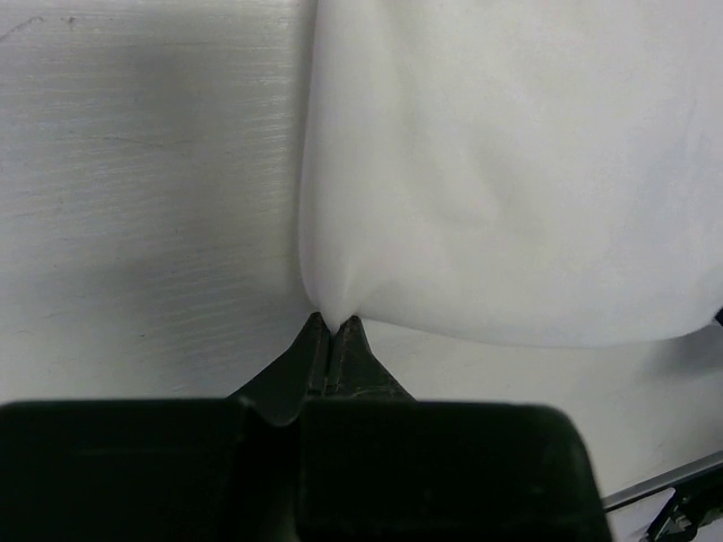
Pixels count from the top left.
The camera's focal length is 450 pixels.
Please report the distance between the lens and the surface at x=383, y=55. Approximately 116 mm.
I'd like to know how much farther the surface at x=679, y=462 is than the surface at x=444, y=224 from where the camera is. Approximately 197 mm.
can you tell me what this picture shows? a black gripper is pinching the corner of a white cloth over a pale, lightly scratched surface.
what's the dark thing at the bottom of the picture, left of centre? a black robot gripper
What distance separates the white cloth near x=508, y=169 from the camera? Approximately 147 mm.
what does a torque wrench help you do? it lets you tighten a bolt or nut to a set amount of torque.
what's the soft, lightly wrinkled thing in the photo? it looks like a piece of white cloth.
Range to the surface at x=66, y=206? Approximately 109 mm.
